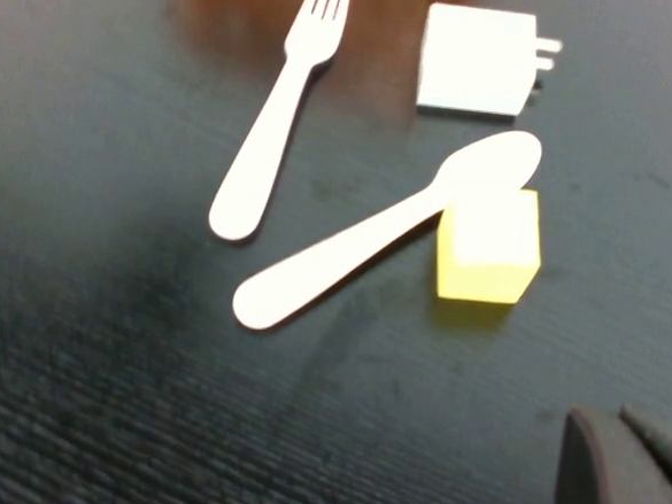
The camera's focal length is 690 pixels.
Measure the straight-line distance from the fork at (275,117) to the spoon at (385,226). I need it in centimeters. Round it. Looks like 8 cm.
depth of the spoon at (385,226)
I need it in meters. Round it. The camera is 0.31 m from the spoon at (385,226).
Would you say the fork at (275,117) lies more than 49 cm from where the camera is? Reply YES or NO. NO
